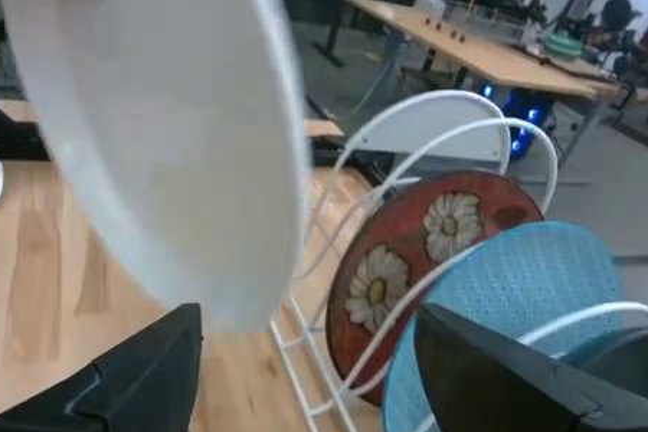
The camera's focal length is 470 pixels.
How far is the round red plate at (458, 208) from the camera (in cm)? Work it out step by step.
Actual size ≈ 17.8 cm
Edge pixels: (326, 321), (505, 177)
Size in pixels = √((505 − 326)² + (321 − 177)²) = 230 px
Distance = focal length × actual size ÷ size in pixels = 470 × 17.8 ÷ 230 = 36.4 cm
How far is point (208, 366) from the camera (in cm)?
40.5
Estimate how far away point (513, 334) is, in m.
0.32
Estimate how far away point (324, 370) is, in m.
0.40
